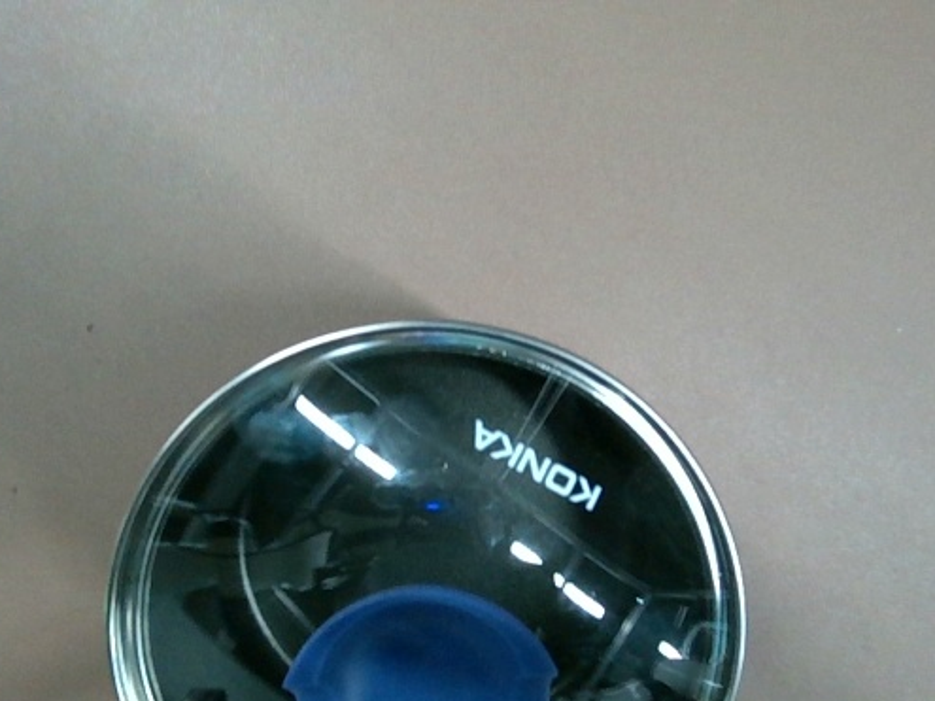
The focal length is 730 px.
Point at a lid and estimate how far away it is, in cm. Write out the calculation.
Pixel: (461, 458)
Opposite edges: (110, 614), (741, 614)
Span in pixels = 741 - 110 = 631 px
Physical span ≈ 16.4 cm
Depth = focal length * physical span / span in pixels = 730 * 16.4 / 631 = 19.0 cm
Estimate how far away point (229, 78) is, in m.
0.25
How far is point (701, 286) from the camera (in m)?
0.27
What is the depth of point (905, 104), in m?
0.26
